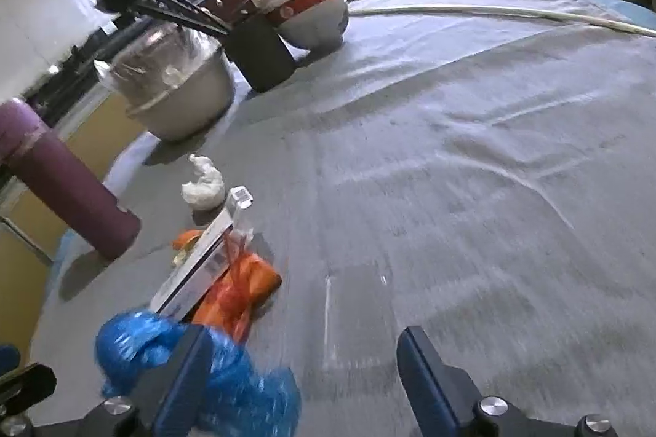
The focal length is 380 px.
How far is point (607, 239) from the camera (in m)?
0.161
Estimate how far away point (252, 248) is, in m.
0.298
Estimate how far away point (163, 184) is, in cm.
46.6
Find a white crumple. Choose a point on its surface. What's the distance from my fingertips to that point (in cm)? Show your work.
Where the fingertips would meet: at (304, 335), depth ≈ 12.9 cm
White crumple: at (207, 193), depth ≈ 34.3 cm
Ahead = object depth - fingertip depth = 34.3 - 12.9 = 21.4 cm
Right of the fingertips ≈ -8.8 cm
Down from the fingertips ≈ -7.1 cm
Total distance = √(ahead² + right² + down²) = √(21.4² + (-8.8)² + (-7.1)²) = 24.2 cm
